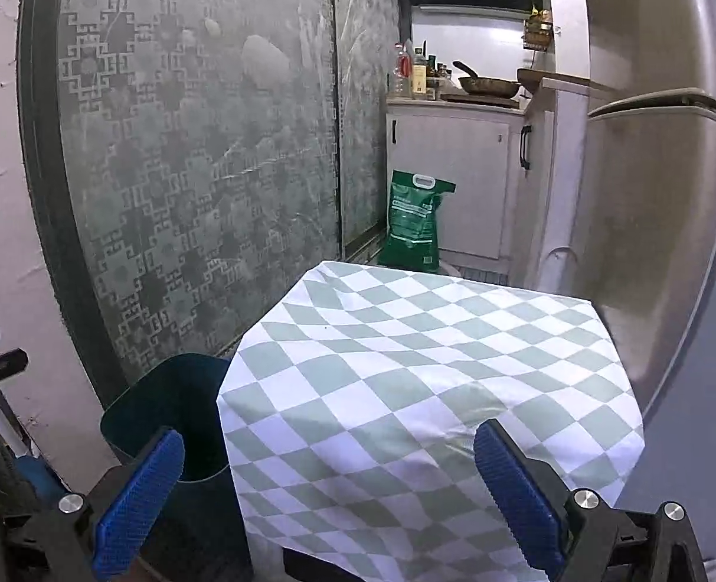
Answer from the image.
Input: Who's farther from the camera here, the spot at x=310, y=118 or the spot at x=23, y=421?
Output: spot at x=310, y=118
Input: So how far away from us is the spot at x=506, y=319 in this picture? In meters, please. Just the number.
Output: 0.317
Input: Please report the distance between the lens and the spot at x=75, y=252. In meters, please. Just the number.
Output: 0.410
Input: How distant is the spot at x=310, y=118 from the spot at x=506, y=319? In meters, please. Just the number.
Output: 0.863
Input: camera to the spot at x=318, y=506 distance pls
In meters, please. Just the number.
Output: 0.242
Input: Can you estimate how far the spot at x=248, y=129 is from the spot at x=313, y=64? In meters, please. Just the number.
Output: 0.360
Input: For the log: distance between the spot at x=75, y=252 and the spot at x=23, y=421? In meters, please. Just the number.
Output: 0.259
